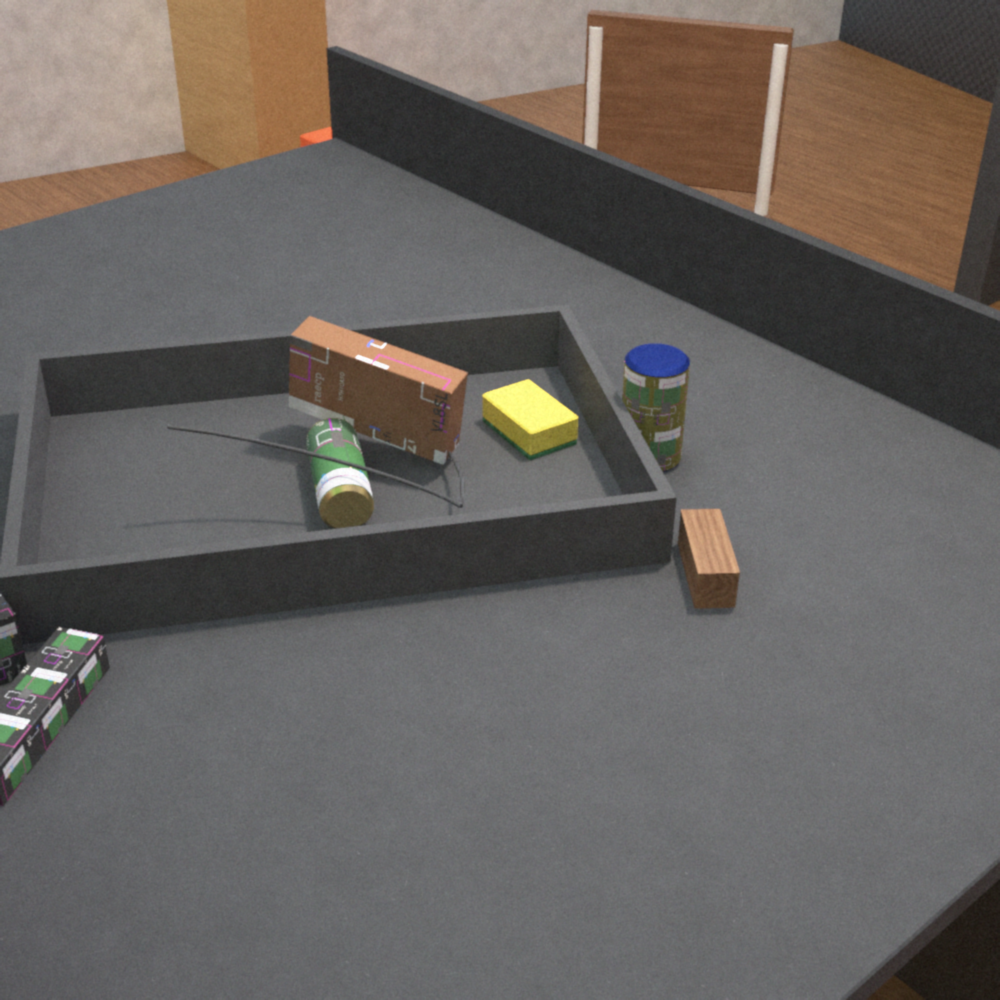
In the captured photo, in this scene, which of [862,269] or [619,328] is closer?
[862,269]

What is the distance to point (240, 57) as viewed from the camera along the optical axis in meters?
4.086

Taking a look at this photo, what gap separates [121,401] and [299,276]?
0.380 m

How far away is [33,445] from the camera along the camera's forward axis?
138.8 centimetres

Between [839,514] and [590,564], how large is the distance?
0.273 m

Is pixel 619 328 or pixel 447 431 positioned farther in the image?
pixel 619 328

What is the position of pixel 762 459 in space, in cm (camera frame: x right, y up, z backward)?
(27.8, 4.3, -148.9)

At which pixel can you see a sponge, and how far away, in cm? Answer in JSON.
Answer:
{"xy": [530, 419], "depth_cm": 147.9}

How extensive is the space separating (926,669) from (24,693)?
2.474 ft

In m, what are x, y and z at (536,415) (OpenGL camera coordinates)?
(0.038, 0.089, -1.486)

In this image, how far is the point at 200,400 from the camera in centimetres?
157.2

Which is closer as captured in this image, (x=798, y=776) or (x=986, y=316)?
(x=798, y=776)

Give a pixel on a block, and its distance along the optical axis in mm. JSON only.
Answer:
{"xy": [708, 559], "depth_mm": 1277}

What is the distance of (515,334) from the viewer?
161.0 centimetres

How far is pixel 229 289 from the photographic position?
1.813 metres

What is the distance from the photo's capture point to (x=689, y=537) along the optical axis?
1304 millimetres

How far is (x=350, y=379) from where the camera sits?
4.673ft

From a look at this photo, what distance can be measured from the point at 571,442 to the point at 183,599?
0.462 m

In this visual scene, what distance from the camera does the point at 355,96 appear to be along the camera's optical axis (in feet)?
7.166
